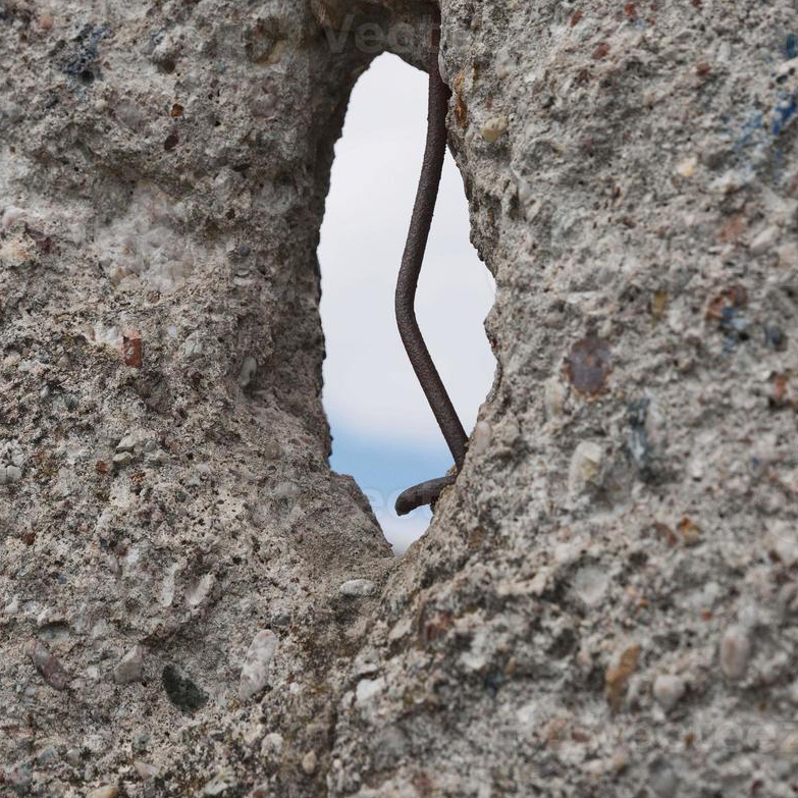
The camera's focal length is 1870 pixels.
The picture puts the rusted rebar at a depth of 85.8 cm.
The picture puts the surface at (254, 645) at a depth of 79.8 cm.
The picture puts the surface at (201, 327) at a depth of 85.1 cm.
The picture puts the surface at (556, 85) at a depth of 76.4 cm.
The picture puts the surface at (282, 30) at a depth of 89.0 cm.
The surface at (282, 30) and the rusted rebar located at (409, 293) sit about 14.2 cm from each other.
